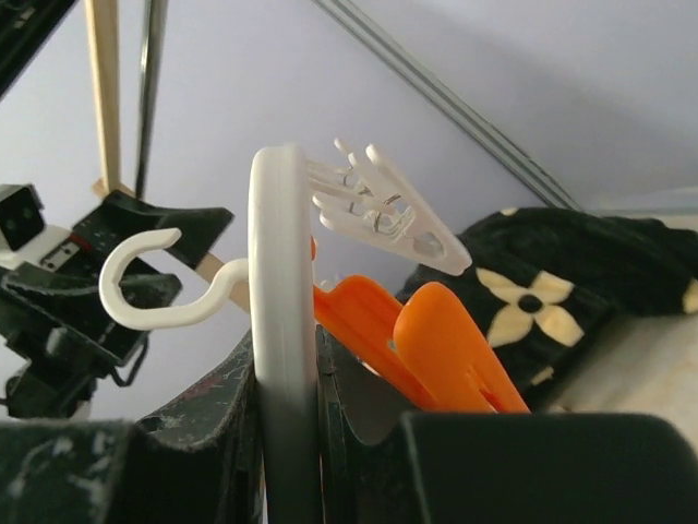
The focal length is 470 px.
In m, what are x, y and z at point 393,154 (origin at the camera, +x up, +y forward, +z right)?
(0.198, 0.881, 0.079)

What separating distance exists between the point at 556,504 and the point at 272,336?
2.76 inches

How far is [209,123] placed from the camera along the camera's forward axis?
0.808 m

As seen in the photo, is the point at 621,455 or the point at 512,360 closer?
the point at 621,455

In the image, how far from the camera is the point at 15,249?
13.42 inches

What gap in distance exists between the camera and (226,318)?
839 millimetres

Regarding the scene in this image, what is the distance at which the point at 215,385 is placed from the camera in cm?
9.0

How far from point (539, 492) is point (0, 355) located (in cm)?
96.3

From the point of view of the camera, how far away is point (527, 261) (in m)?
0.636

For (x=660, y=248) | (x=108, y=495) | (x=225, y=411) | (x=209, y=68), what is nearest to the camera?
(x=108, y=495)

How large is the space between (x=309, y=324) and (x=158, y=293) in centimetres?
23.5

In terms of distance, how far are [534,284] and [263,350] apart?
575 millimetres

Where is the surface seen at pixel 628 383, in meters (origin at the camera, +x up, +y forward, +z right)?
(-0.144, 0.580, 0.329)

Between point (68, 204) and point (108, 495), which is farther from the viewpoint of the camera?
point (68, 204)

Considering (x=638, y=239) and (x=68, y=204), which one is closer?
(x=638, y=239)

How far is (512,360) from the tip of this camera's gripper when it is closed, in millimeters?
510

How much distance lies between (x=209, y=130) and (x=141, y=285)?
0.574 m

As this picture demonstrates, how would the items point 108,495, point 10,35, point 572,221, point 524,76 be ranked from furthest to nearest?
point 10,35 > point 524,76 > point 572,221 > point 108,495

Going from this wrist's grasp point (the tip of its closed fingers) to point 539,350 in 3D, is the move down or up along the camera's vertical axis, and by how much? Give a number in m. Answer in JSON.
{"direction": "down", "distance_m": 0.086}

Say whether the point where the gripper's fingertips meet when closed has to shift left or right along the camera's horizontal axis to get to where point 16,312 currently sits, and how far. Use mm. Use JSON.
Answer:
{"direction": "left", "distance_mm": 270}

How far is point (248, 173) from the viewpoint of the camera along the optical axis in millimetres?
828

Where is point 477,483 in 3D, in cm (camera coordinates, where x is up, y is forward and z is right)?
(-1.5, 3.2, 0.9)

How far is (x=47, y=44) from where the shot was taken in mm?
733

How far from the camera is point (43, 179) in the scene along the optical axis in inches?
29.38

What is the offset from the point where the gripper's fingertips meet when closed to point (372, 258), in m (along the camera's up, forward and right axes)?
(0.028, 0.739, 0.058)

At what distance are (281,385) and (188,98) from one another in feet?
2.660

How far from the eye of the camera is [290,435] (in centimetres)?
9.6
